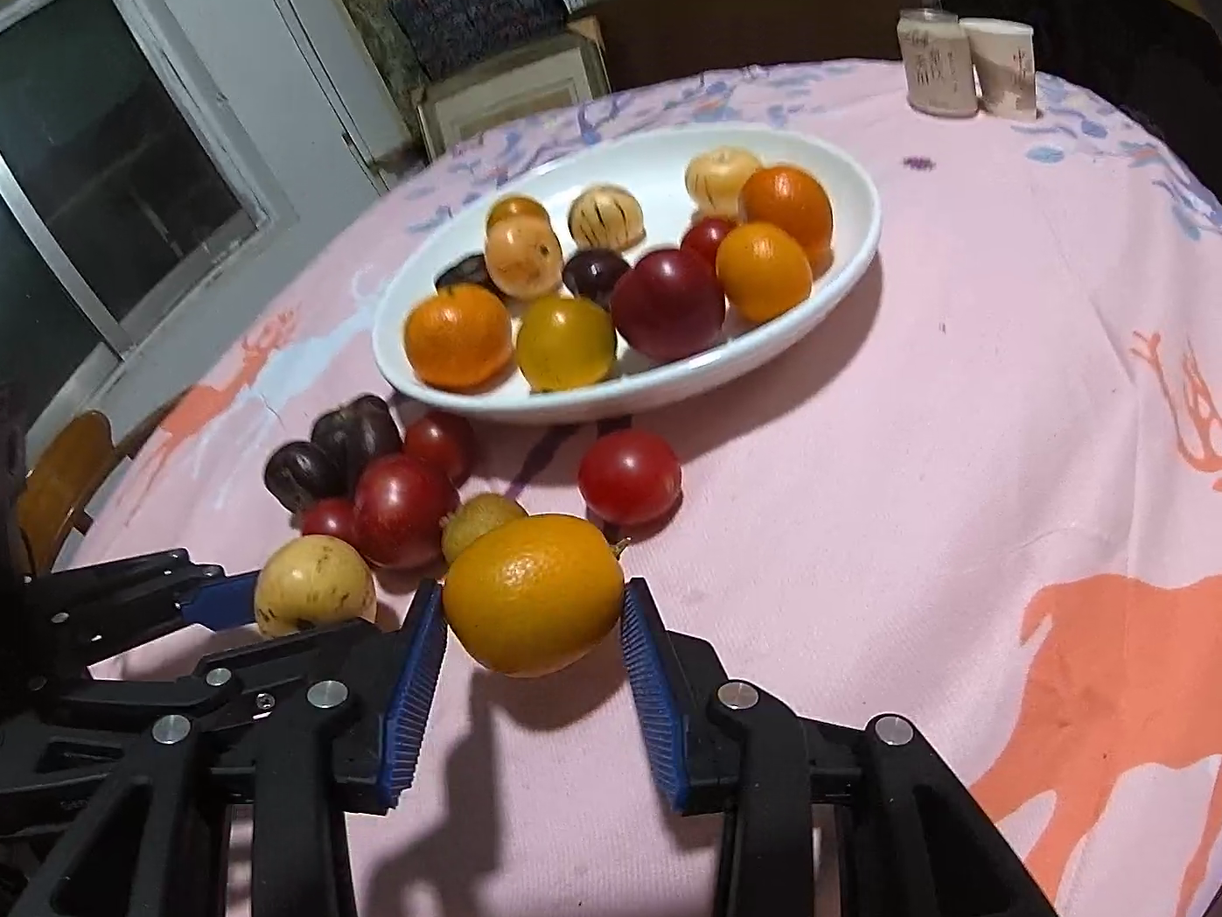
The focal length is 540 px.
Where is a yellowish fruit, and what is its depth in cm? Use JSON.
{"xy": [534, 593], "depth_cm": 10.9}
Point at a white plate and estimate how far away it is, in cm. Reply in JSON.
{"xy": [645, 163], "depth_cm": 31.0}
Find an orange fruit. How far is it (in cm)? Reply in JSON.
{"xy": [762, 265], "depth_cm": 16.6}
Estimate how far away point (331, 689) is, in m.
0.078
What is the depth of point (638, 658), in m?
0.102
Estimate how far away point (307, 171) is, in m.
1.277
